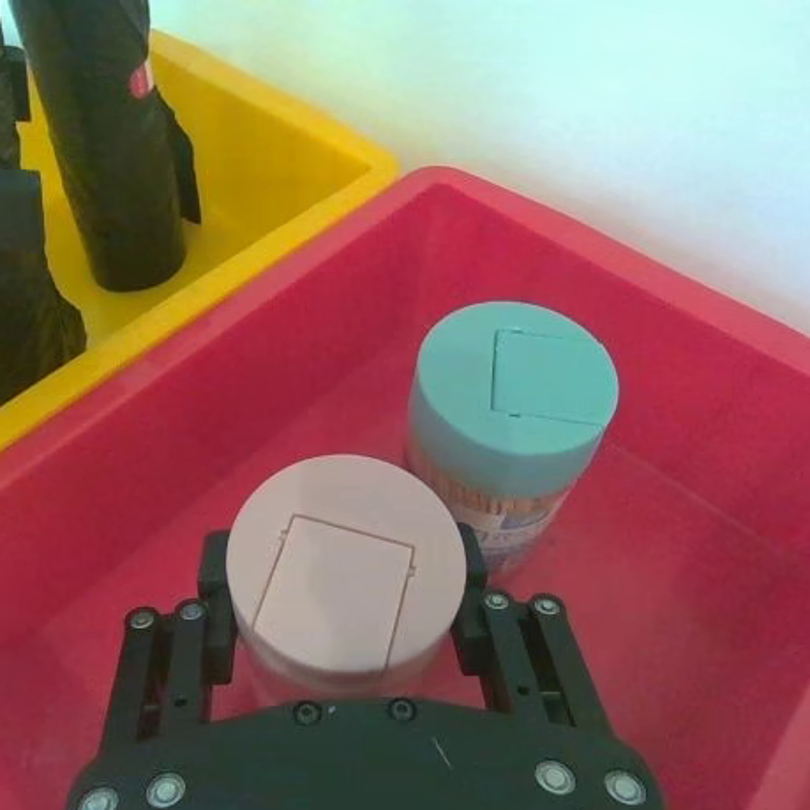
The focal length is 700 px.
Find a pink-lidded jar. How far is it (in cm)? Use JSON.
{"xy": [346, 567], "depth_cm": 14.4}
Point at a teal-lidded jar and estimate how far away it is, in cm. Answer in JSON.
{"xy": [510, 415], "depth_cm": 16.3}
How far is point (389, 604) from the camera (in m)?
0.14
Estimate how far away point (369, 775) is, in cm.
10.0
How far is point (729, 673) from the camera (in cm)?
20.4
